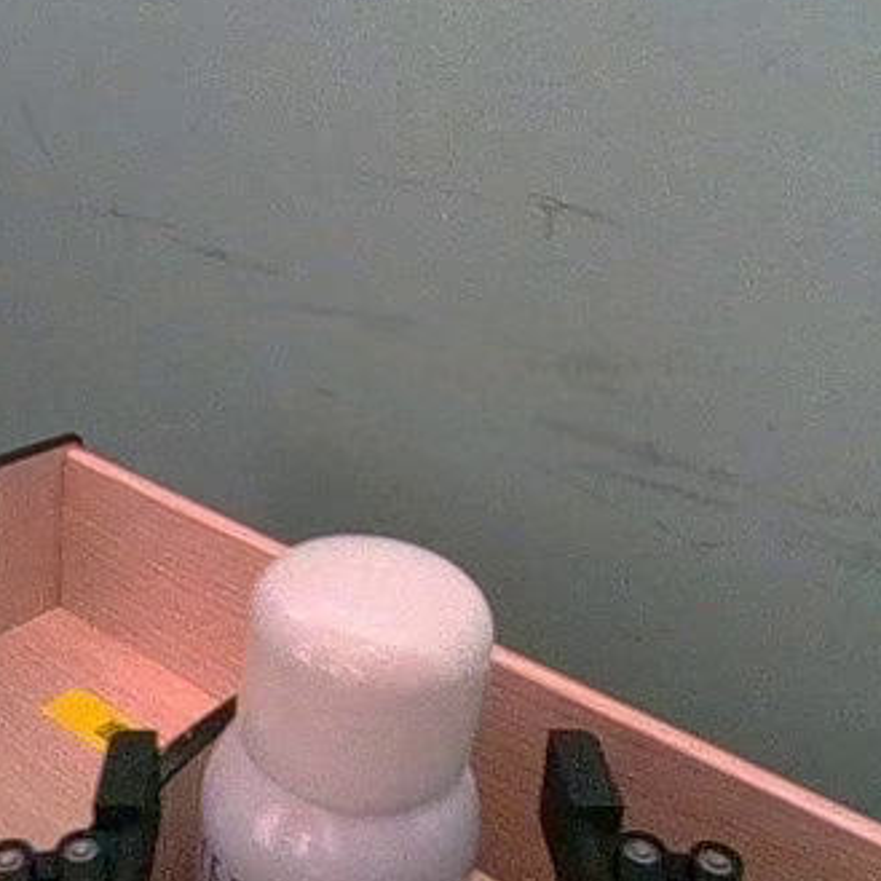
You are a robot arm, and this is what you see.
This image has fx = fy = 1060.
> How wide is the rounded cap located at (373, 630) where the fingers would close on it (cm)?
3.3 cm.
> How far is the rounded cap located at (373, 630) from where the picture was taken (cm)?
14.0 cm.
